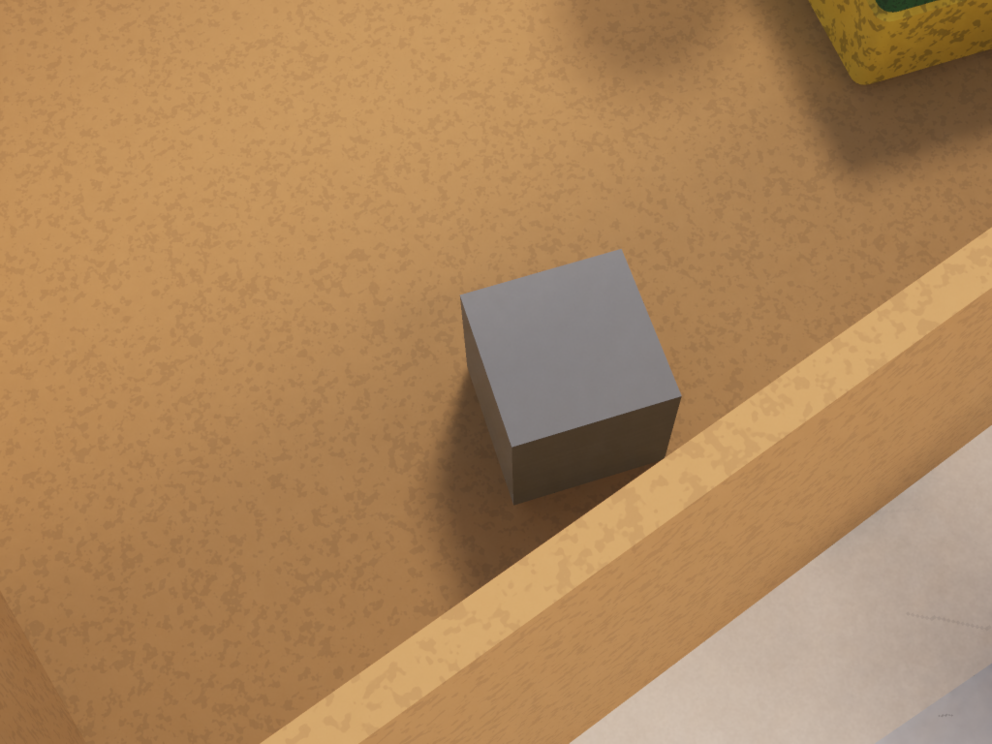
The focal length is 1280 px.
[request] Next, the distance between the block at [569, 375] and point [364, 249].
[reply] 2.8 in
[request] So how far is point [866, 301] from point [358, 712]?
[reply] 7.2 in
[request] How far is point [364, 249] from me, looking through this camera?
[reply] 11.2 in
